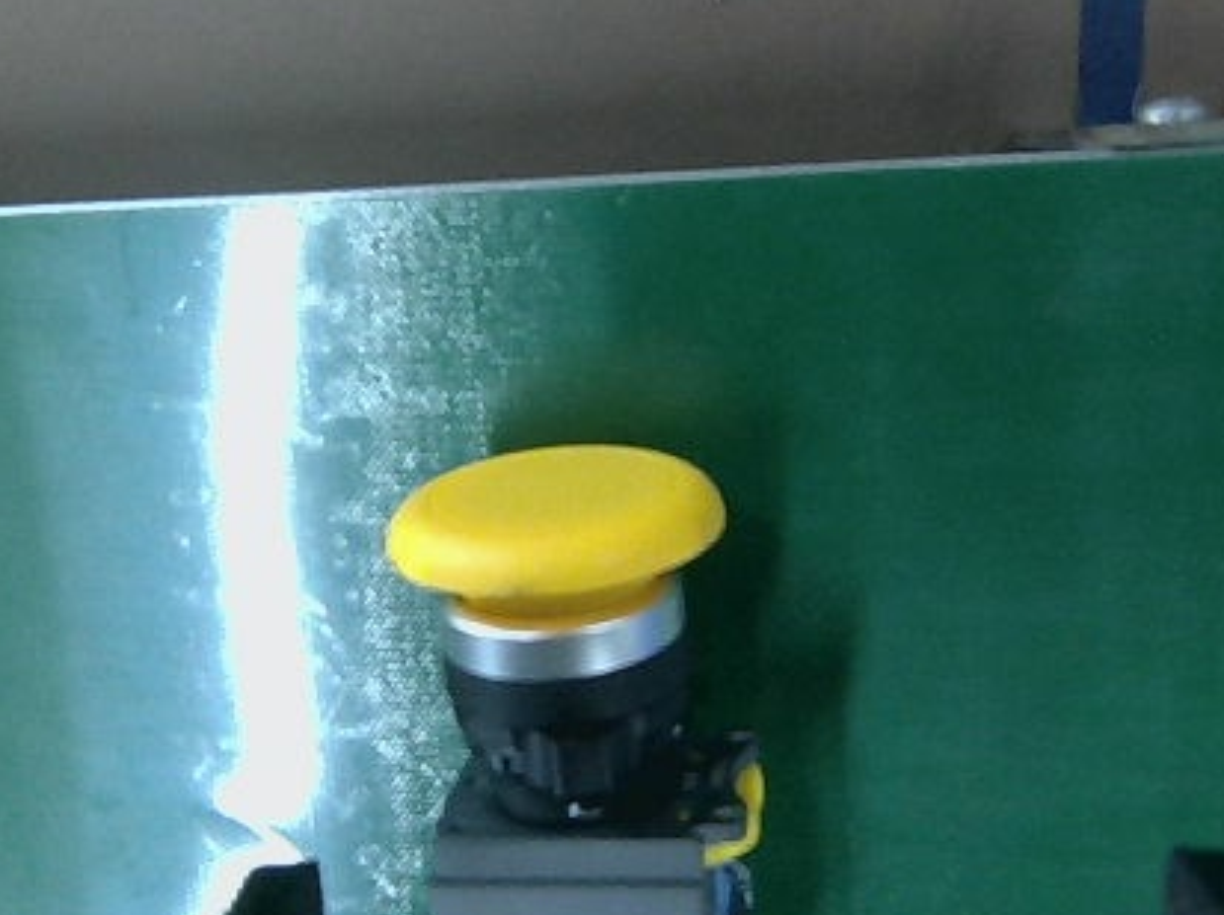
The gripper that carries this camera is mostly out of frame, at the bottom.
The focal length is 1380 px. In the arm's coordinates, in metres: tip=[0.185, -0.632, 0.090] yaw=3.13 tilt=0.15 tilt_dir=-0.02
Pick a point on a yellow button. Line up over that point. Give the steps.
Yellow button: pixel (558, 537)
Where the gripper would land: (735, 886)
Offset right in the image ~ -0.019 m
Offset up in the image ~ 0.042 m
Image right, in the arm's axes = (cos(yaw), sin(yaw)) = (cos(3.13), sin(3.13)) = (-1.000, 0.012)
Image up, in the arm's axes = (-sin(yaw), cos(yaw)) = (-0.012, -1.000)
Move = offset right * image right + offset up * image up = -0.019 * (-1.000, 0.012) + 0.042 * (-0.012, -1.000) = (0.018, -0.042) m
Goal = tip + move = (0.185, -0.632) + (0.018, -0.042) = (0.203, -0.674) m
Distance to move = sqrt(0.018**2 + (-0.042)**2) = 0.046 m
Lined up before moving (within 0.02 m)? 0.046 >= 0.02, so no
